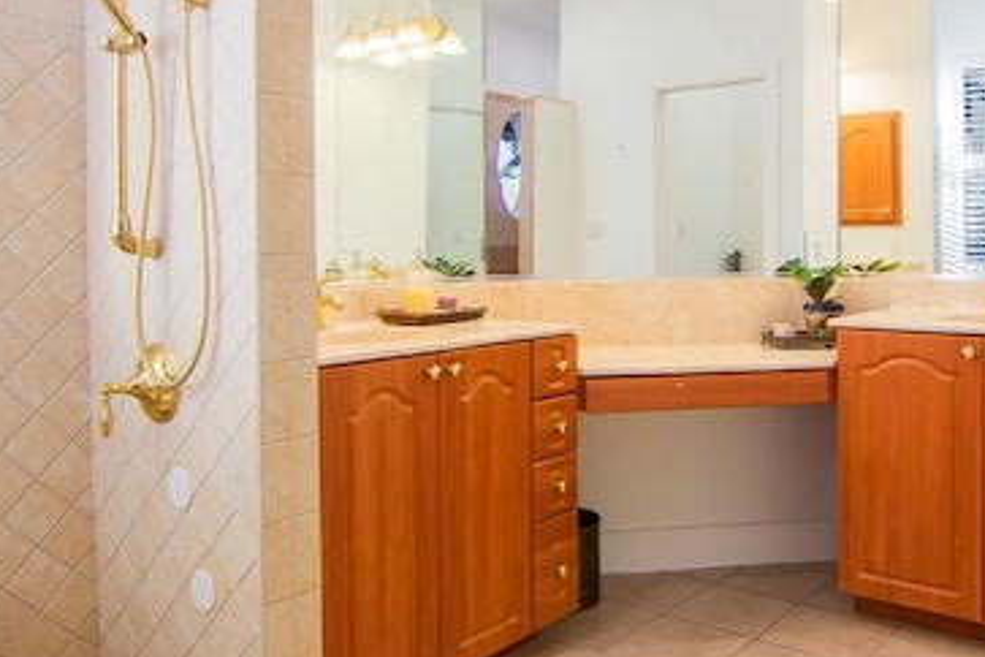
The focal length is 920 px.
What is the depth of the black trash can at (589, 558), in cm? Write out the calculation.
Edge pixels: (589, 508), (590, 609)
Actual span ≈ 32.3 cm
Span in the image = √((590 − 589)² + (609 − 508)²) = 101 px
Depth = focal length × actual span / span in the image = 920 × 32.3 / 101 = 294.2 cm
